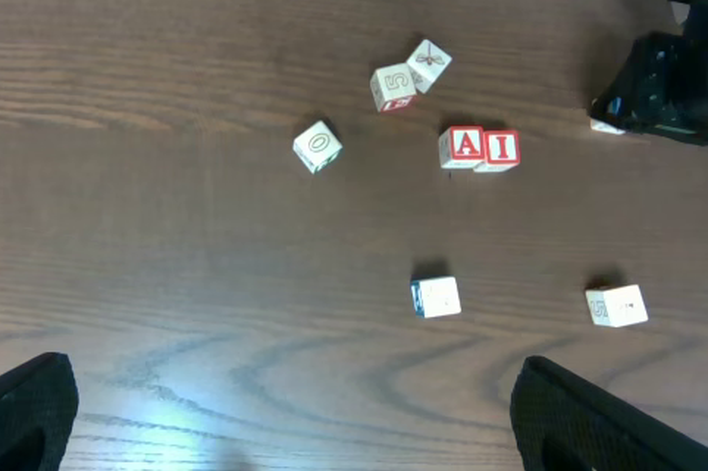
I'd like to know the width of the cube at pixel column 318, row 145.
0.033 meters
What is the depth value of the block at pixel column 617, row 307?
0.394 meters
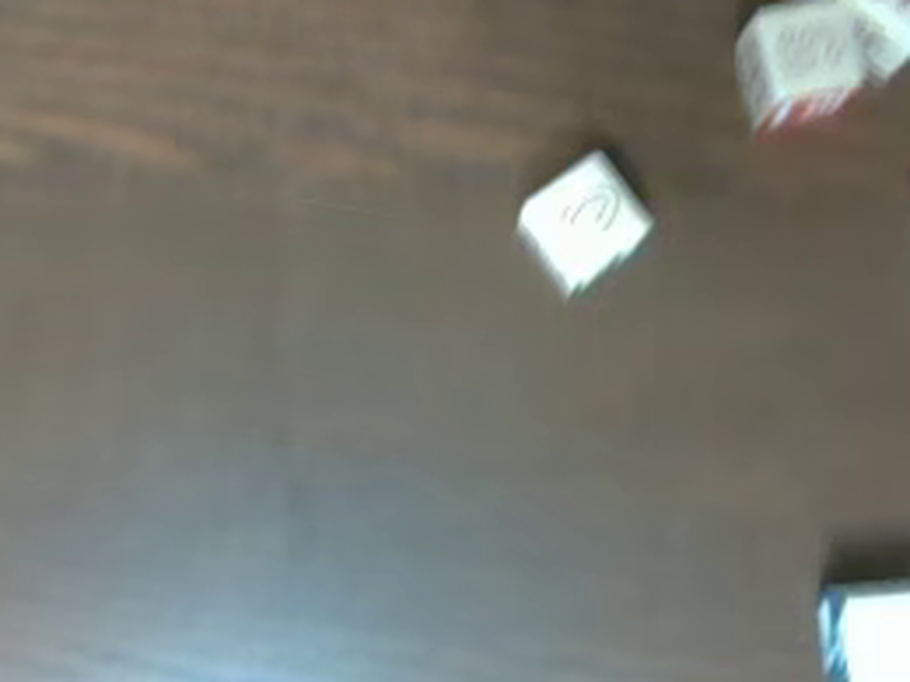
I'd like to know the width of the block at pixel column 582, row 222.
0.035 meters
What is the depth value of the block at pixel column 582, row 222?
0.361 meters
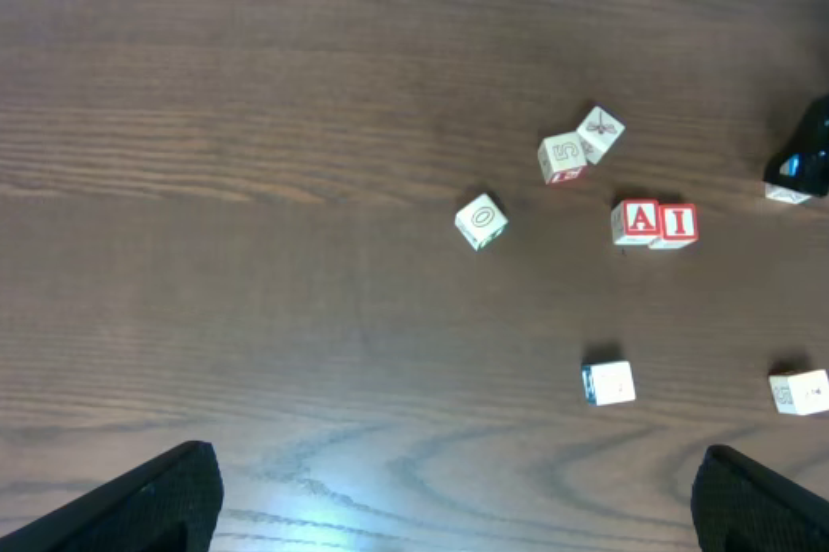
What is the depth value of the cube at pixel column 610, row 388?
0.392 meters
